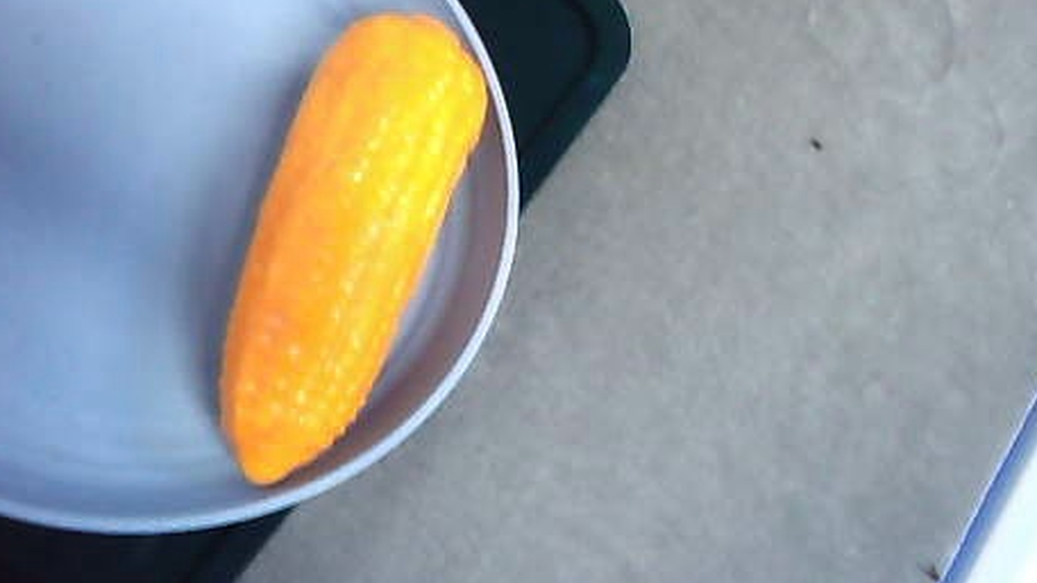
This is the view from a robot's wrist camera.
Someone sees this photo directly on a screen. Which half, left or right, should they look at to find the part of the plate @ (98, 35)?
Left
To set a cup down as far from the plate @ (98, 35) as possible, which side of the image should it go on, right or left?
Right
